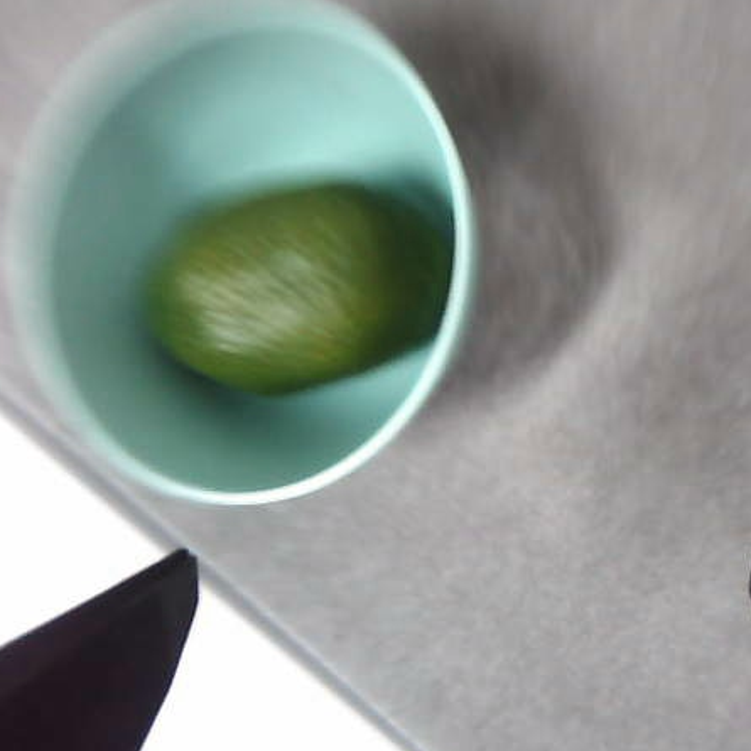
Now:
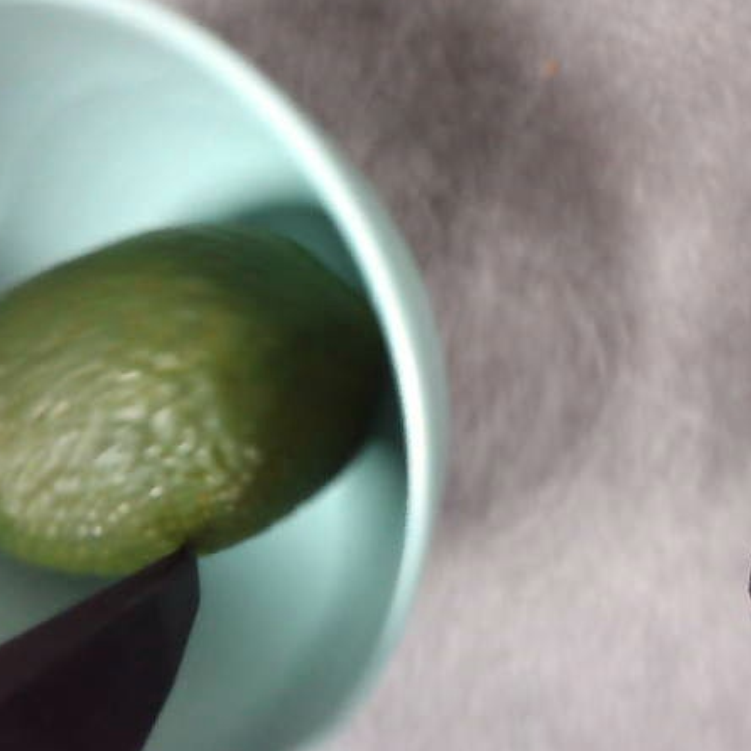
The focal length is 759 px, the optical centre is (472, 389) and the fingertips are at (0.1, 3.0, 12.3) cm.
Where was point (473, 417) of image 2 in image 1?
[490, 308]
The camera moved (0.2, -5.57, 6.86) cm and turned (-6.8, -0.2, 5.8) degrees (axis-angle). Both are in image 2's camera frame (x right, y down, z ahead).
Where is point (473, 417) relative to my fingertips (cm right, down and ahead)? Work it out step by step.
Same point in image 1: (490, 308)
Lens distortion: small
With the camera's turn undone = (490, 308) rotated by (6.8, 0.2, -5.8) degrees = (480, 214)
Parallax in y = 214 - 417 = -203 px
Pixels from centre = 214 - 389 = -175 px
Depth = (focal length * move down - pixels from centre * move ahead) / parallax = (759 * (-5.57) - (-175) * 6.86) / (-203) = (-4227.63 - (-1200.5)) / (-203) = -3027.13 / (-203) = 14.9 cm
Right of the camera = (x - centre x) * depth / focal length = (473 - 472) * 14.9 / 759 = 0.0 cm
Down from the camera = (y - centre y) * depth / focal length = (417 - 389) * 14.9 / 759 = 0.5 cm
Offset = (right, down, depth) - fingertips = (0.0, 0.5, 14.9) - (0.1, 3.0, 12.3) = (-0.1, -2.5, 2.6) cm
Is that point where the fingertips would close? no
